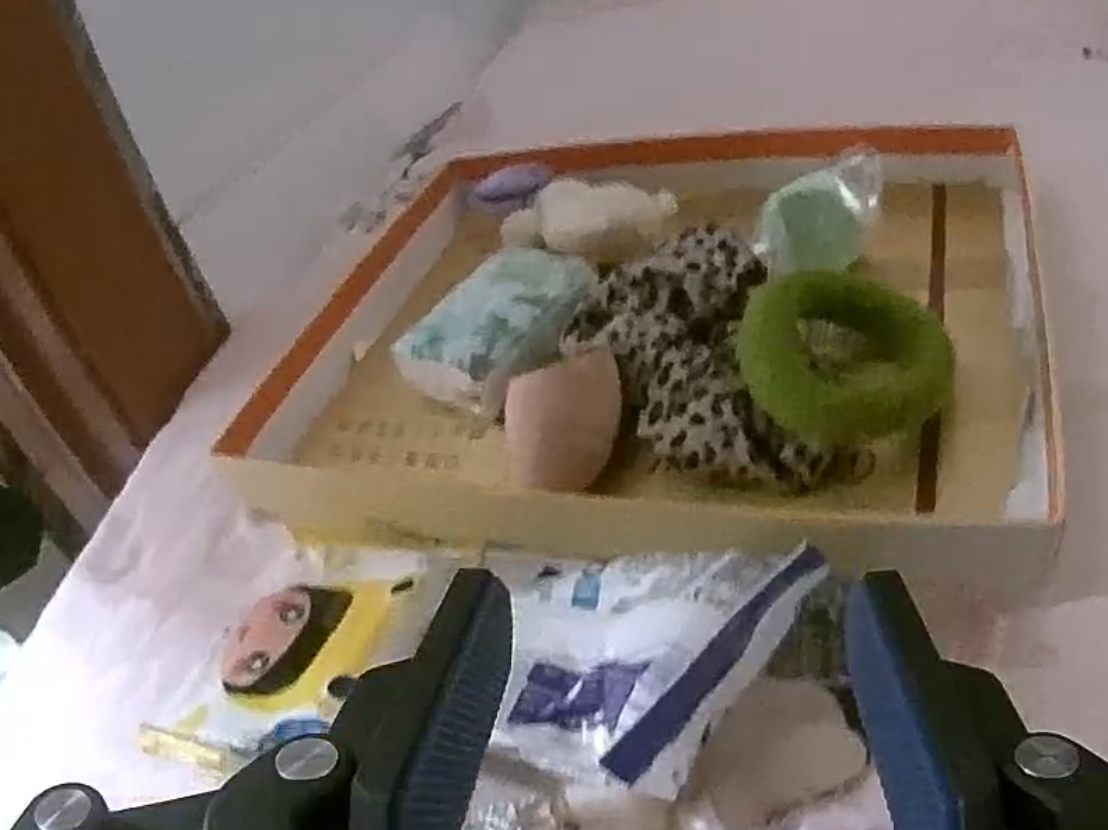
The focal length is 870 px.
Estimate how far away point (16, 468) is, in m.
0.439
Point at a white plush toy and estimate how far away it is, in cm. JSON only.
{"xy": [587, 220], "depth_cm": 35.4}
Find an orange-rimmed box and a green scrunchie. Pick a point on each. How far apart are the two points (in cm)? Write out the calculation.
Orange-rimmed box: at (331, 447), depth: about 33.6 cm
Green scrunchie: at (898, 377), depth: about 25.8 cm
Offset in the image plane: about 21.4 cm
Depth offset = 33.6 - 25.8 = 7.8 cm
Straight-line distance = sqrt(offset in the image plane^2 + depth offset^2) = sqrt(21.4^2 + 7.8^2) = 22.8 cm
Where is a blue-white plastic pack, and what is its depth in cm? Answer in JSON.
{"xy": [633, 655], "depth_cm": 18.4}
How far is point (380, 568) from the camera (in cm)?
26.4
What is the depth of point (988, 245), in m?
0.352
